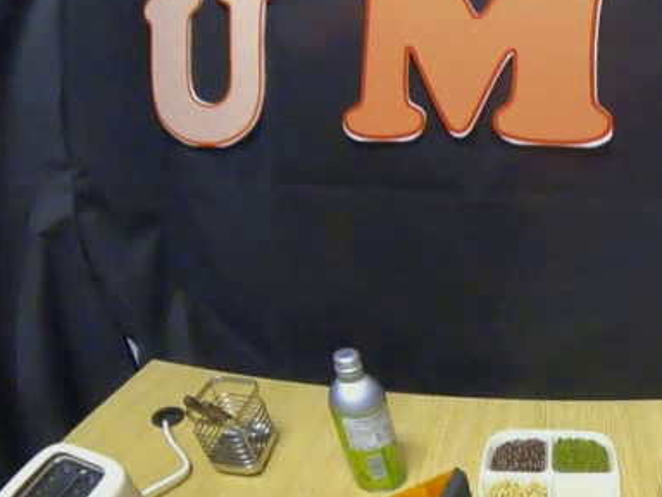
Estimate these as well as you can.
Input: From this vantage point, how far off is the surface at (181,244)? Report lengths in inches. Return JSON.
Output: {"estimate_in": 42.1}
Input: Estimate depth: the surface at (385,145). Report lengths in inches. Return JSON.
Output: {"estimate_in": 30.3}
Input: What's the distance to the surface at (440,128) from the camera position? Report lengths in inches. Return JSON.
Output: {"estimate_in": 28.4}
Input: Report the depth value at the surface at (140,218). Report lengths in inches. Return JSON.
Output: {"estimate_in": 44.0}
